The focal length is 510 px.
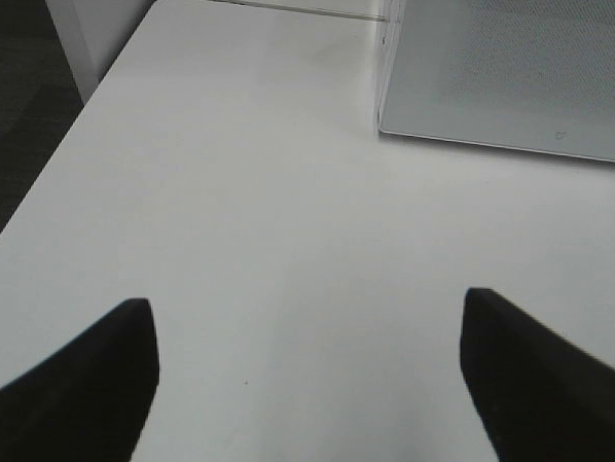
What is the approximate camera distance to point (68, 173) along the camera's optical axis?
1.606 feet

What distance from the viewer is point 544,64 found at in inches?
16.98

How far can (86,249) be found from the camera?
1.424 feet

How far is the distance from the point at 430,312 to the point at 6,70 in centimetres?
197.3

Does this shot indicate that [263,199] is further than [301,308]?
Yes

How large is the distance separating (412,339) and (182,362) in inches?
6.77

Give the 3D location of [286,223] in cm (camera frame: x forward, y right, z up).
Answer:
(45.9, -1.9, 0.7)

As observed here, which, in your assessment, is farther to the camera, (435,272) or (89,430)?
(435,272)

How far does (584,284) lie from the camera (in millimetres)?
429

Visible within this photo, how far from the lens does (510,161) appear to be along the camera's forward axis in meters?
0.522

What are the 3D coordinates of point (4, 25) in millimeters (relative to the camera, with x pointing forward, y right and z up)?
(2032, -1215, 826)

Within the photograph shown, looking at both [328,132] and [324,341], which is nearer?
[324,341]

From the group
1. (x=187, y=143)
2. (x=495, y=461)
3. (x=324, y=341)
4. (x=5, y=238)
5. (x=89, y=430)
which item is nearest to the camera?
(x=89, y=430)

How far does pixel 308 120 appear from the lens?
55.1 cm

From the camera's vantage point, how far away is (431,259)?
439 mm

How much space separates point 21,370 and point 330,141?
0.339 meters

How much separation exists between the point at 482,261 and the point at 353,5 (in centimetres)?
44.7

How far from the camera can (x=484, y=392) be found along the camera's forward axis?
0.111 metres

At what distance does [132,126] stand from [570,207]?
0.447 meters

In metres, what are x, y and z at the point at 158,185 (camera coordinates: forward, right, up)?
(0.484, -0.141, 0.043)

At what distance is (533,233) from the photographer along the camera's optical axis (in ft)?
1.515

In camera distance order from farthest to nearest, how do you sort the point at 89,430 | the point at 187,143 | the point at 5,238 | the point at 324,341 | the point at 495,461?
the point at 187,143, the point at 5,238, the point at 324,341, the point at 495,461, the point at 89,430
